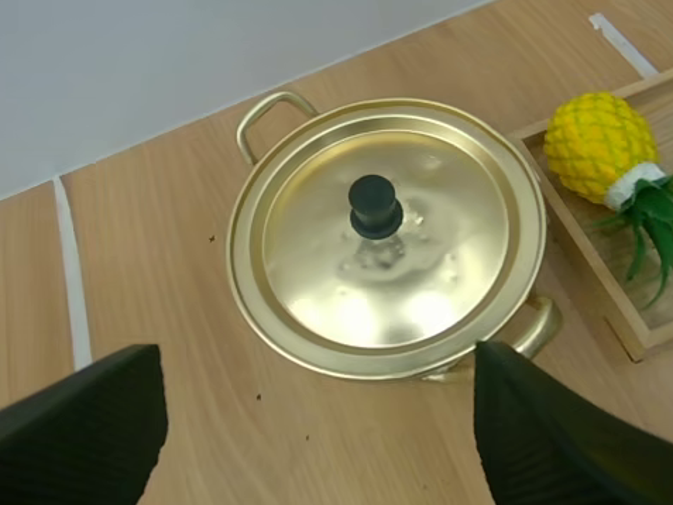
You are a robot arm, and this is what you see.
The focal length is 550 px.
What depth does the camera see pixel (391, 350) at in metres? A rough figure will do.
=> 0.27 m, roughly.
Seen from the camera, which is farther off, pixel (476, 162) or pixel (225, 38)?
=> The more distant is pixel (225, 38).
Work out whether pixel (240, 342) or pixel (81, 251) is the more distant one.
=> Pixel (81, 251) lies farther out.
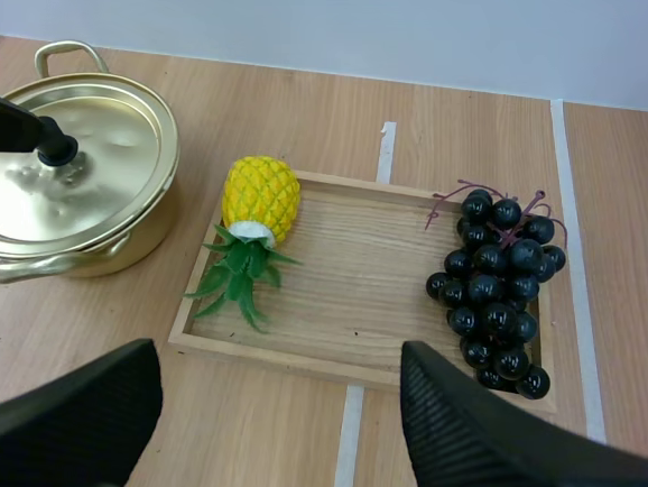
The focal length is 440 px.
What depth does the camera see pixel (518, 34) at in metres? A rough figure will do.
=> 0.38 m, roughly.
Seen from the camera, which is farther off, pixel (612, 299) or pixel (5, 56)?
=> The more distant is pixel (5, 56).
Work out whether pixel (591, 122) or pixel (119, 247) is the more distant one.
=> Pixel (591, 122) lies farther out.
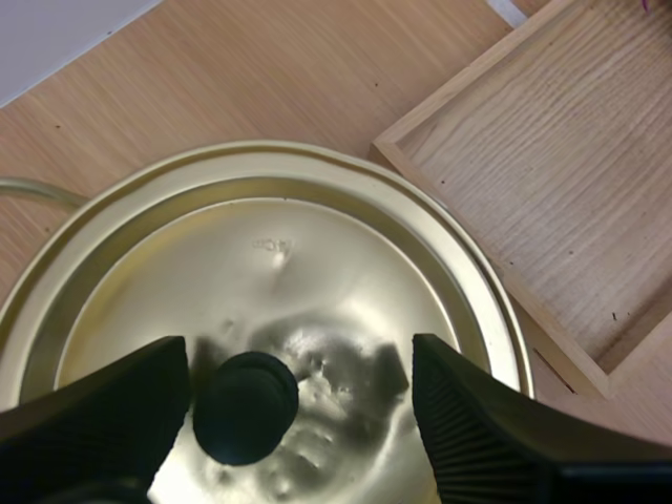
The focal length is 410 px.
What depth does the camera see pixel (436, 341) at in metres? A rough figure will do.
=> 0.11 m, roughly.
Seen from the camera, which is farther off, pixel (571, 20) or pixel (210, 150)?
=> The more distant is pixel (571, 20).
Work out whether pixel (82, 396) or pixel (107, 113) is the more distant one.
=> Pixel (107, 113) lies farther out.
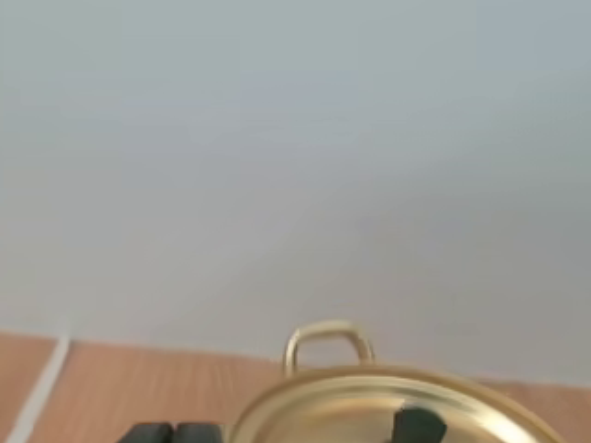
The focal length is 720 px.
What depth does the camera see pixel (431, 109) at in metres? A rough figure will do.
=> 0.46 m, roughly.
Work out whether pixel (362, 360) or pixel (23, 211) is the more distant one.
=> Pixel (23, 211) lies farther out.
